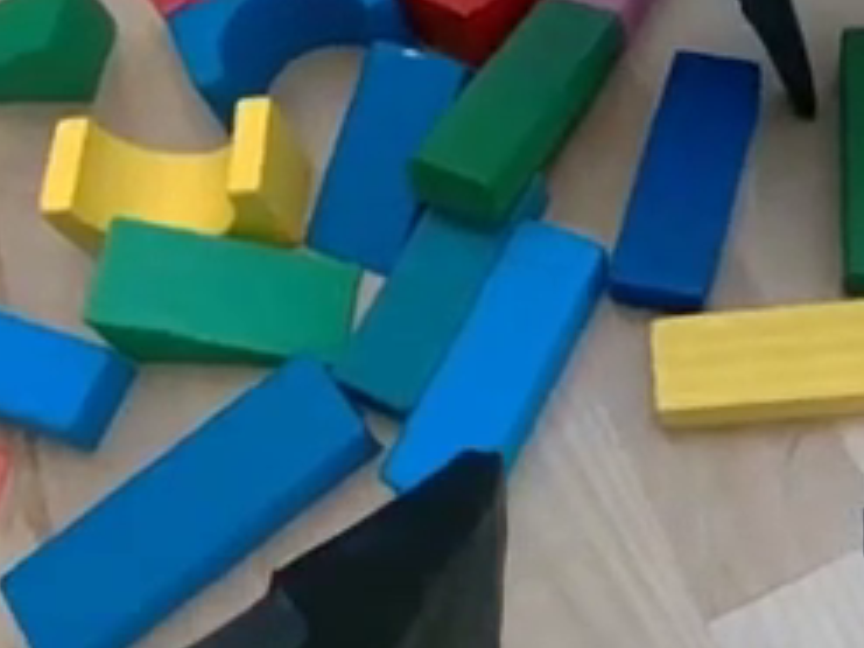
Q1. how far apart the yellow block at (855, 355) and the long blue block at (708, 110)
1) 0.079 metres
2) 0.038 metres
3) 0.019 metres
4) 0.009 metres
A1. 1

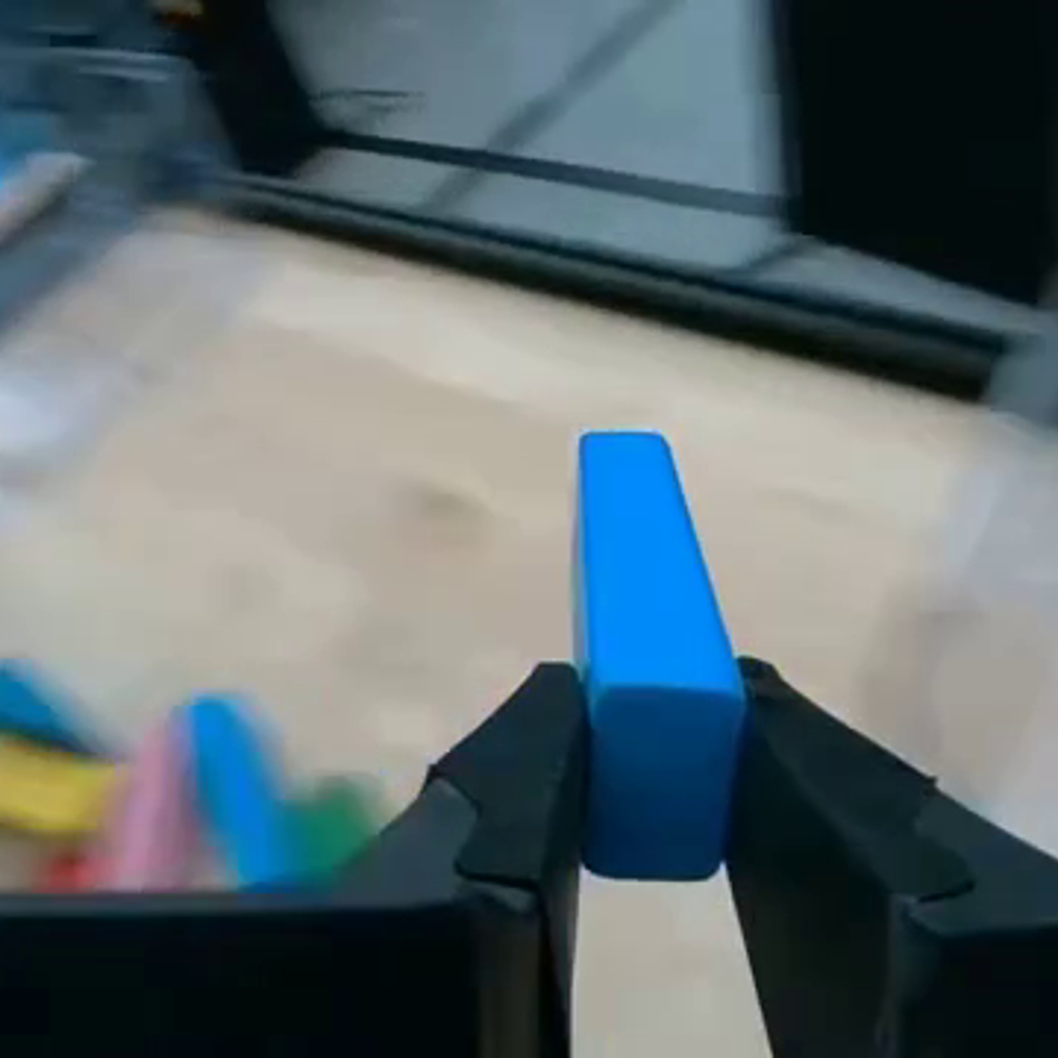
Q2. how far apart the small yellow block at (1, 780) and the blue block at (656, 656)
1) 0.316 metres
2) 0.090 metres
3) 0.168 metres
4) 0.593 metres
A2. 1

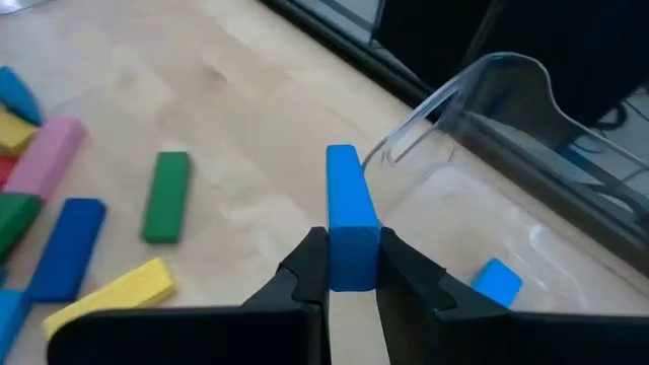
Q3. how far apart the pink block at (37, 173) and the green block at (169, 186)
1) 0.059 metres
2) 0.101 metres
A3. 2

